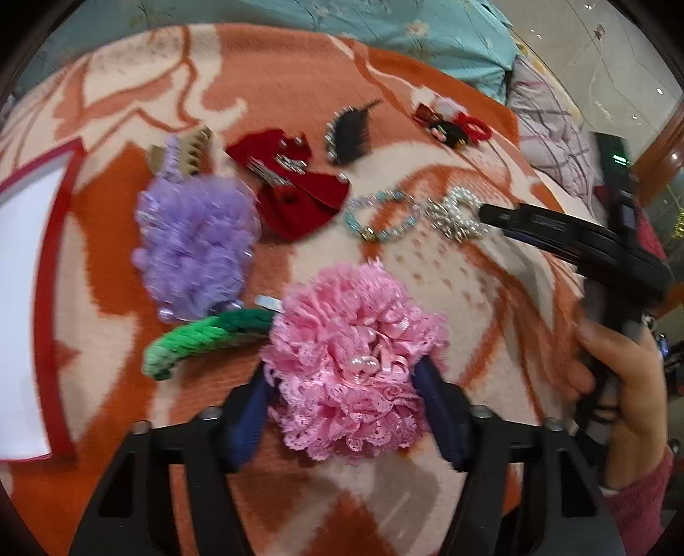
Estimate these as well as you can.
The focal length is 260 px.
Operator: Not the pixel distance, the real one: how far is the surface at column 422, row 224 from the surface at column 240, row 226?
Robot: 13.3 cm
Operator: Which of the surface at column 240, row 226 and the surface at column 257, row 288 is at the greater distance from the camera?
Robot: The surface at column 257, row 288
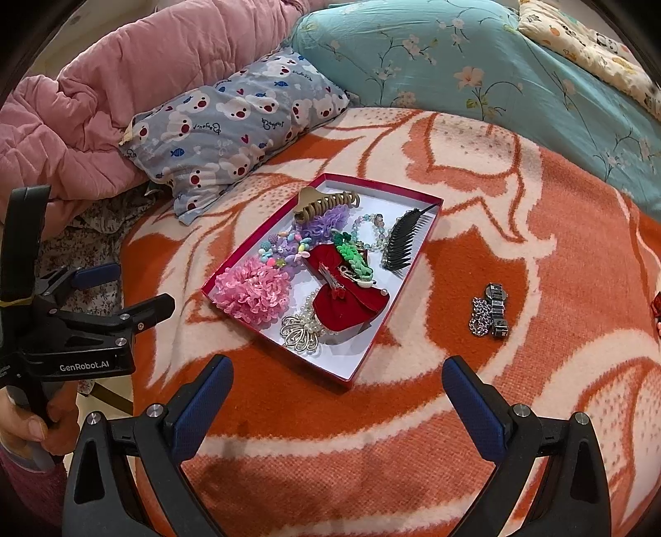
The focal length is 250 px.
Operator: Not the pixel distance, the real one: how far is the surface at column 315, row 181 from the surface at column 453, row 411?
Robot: 38.5 cm
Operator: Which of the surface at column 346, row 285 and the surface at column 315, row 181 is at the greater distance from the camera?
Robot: The surface at column 315, row 181
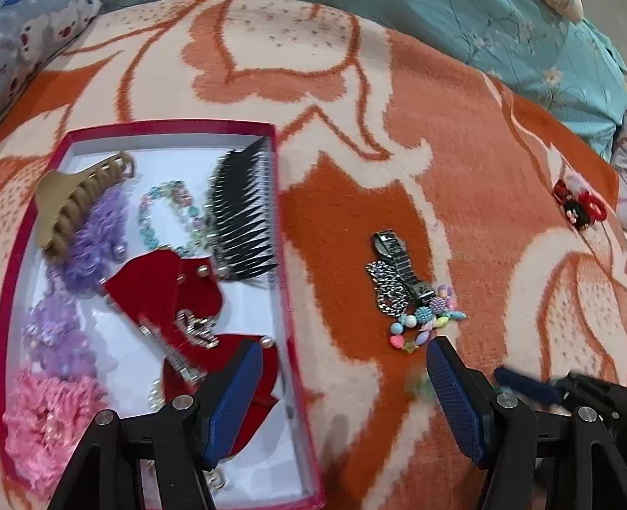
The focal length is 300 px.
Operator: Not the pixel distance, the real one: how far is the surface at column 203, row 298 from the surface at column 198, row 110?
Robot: 21.0 cm
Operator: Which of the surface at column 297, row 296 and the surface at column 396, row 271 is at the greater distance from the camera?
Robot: The surface at column 396, row 271
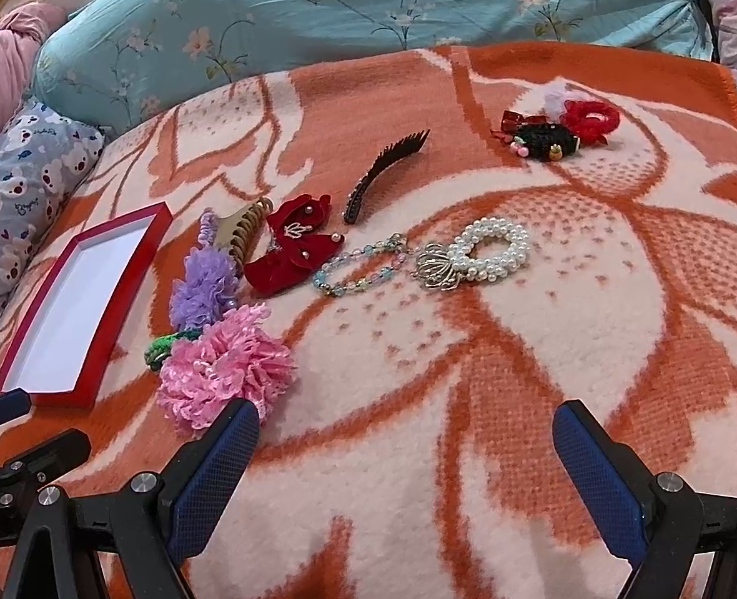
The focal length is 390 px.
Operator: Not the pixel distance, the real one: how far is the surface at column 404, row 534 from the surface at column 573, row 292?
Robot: 17.3 cm
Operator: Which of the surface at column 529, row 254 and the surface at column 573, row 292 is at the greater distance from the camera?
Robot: The surface at column 529, row 254
